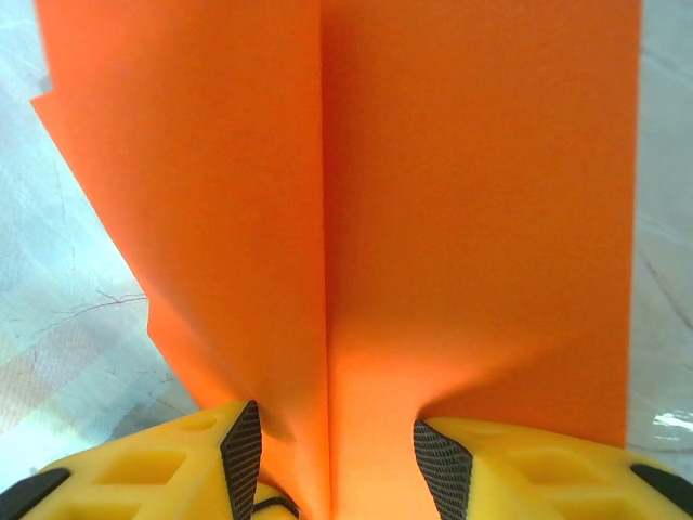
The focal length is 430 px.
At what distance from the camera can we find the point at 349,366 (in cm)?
7.5

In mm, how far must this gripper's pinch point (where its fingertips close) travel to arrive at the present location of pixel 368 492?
18

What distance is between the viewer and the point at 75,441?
0.550 ft

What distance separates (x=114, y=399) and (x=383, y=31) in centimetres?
12.8

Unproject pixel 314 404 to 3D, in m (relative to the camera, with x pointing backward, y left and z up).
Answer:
(-0.085, 0.005, -0.029)

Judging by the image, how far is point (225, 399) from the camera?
9.7 centimetres

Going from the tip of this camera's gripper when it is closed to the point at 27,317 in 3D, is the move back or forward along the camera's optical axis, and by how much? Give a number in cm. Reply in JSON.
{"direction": "forward", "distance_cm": 2.7}

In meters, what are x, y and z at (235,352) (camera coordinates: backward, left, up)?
(-0.085, 0.021, -0.018)

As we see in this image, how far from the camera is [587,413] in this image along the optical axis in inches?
2.42

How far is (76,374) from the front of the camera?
0.129m

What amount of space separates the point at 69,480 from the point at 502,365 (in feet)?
0.215

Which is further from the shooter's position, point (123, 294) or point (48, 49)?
point (123, 294)

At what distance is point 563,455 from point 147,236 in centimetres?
8.0

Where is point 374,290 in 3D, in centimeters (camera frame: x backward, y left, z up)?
(-6.5, -0.5, -0.4)

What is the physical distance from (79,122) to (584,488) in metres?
0.094

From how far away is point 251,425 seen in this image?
85 mm

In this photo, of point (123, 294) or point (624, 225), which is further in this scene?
point (123, 294)

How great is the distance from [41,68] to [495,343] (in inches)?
3.18

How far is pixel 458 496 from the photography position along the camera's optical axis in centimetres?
7.4

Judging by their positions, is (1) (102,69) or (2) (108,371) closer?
(1) (102,69)

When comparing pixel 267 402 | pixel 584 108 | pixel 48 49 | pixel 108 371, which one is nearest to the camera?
pixel 584 108

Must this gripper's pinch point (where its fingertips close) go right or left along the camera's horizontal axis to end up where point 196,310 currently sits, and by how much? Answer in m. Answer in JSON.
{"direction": "left", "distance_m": 0.030}

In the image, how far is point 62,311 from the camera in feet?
0.356

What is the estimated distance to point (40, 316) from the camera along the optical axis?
11.6 centimetres

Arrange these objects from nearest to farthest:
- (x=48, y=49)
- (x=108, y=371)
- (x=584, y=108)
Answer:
(x=584, y=108) → (x=48, y=49) → (x=108, y=371)

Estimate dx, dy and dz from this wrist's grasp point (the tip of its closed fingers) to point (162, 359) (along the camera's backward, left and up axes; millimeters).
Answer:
(-7, 43, 12)
